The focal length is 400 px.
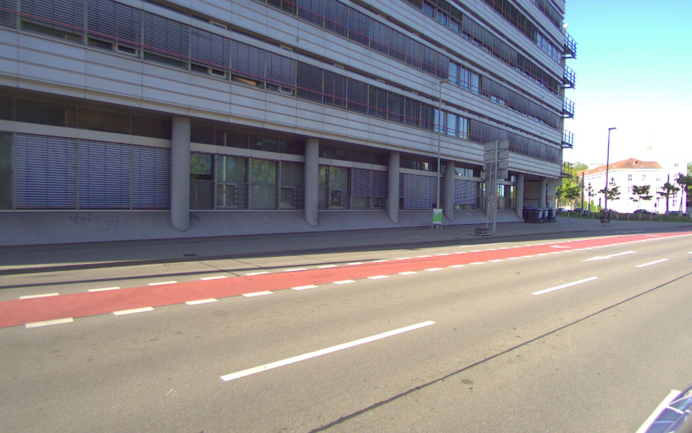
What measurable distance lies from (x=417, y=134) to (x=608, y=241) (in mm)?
10865

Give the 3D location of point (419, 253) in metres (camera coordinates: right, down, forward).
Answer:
(2.53, 1.20, 13.77)

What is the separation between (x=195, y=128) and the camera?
1540 cm

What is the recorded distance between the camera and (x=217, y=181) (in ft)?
52.6

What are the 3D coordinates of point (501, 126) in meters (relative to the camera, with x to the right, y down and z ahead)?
(12.01, -6.63, 30.48)

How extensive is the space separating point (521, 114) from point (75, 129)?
31.3m

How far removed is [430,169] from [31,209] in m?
20.5

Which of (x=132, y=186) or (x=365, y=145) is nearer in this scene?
(x=132, y=186)

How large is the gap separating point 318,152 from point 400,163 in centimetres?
606

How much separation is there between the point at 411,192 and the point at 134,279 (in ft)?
60.0

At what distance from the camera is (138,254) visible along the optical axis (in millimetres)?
11389

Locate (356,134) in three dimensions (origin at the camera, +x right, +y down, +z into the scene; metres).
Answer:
(0.53, -3.80, 19.34)

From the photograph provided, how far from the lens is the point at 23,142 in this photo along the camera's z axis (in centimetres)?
1194

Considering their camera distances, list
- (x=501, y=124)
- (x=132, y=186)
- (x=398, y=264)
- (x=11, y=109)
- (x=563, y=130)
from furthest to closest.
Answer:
1. (x=563, y=130)
2. (x=501, y=124)
3. (x=132, y=186)
4. (x=11, y=109)
5. (x=398, y=264)

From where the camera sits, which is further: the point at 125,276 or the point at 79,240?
the point at 79,240

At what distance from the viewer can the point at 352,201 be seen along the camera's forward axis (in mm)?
21043

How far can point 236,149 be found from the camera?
53.6 ft

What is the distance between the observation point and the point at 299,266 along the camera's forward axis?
10.5 m

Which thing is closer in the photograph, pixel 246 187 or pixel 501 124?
pixel 246 187

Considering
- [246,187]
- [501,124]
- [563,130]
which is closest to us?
[246,187]

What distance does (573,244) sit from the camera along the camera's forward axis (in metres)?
17.2

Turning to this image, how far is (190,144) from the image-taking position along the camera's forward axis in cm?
1507

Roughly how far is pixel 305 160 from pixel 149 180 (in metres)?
6.79
